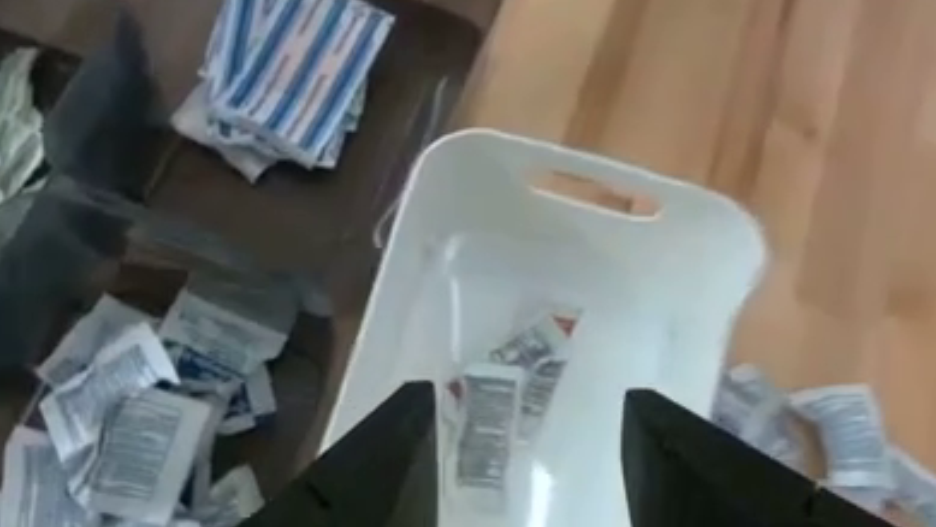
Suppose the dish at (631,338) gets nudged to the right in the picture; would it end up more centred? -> no
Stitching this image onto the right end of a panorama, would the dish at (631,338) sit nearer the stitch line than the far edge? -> no
